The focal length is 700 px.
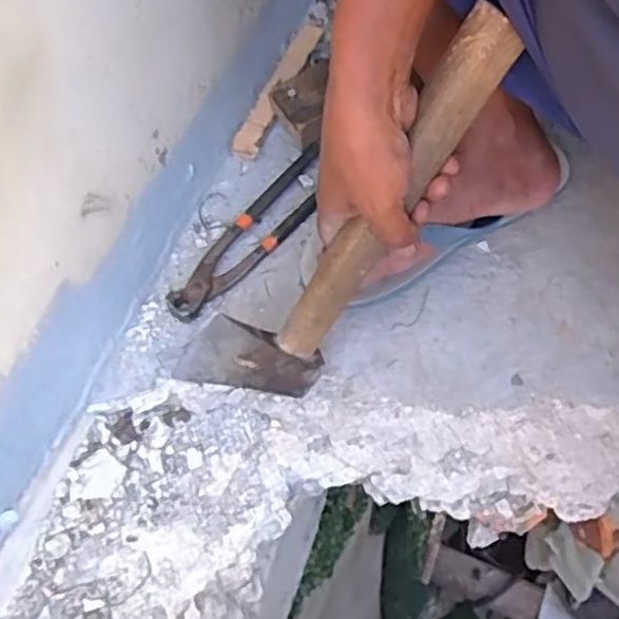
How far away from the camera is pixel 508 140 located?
564mm

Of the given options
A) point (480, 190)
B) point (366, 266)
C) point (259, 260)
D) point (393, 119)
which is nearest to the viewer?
point (393, 119)

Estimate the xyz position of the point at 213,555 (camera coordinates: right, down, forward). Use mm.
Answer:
(-73, 191, 597)

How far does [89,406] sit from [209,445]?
10.1 cm

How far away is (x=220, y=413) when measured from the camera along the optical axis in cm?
61.2

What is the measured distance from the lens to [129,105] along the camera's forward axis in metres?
0.528

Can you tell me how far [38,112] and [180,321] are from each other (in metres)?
0.224

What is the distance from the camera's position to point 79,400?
587 mm

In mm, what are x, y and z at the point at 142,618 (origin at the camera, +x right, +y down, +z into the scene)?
(-121, 226, 574)

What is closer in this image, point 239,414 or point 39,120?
point 39,120

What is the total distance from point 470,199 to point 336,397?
0.199 metres

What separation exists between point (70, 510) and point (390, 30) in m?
0.441

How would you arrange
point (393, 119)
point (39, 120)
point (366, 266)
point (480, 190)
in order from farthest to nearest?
point (480, 190) > point (366, 266) > point (39, 120) > point (393, 119)

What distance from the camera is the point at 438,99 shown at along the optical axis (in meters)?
0.420

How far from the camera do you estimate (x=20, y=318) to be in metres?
0.489

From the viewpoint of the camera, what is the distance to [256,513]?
2.004 ft

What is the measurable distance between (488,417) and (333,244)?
0.191 metres

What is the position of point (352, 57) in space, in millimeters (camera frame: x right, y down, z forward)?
(25, -144, 382)

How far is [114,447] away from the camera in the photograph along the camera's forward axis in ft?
1.989

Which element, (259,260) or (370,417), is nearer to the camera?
(370,417)

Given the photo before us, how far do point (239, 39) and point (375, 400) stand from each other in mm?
362

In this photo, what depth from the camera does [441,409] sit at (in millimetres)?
564

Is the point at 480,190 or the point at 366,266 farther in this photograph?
the point at 480,190
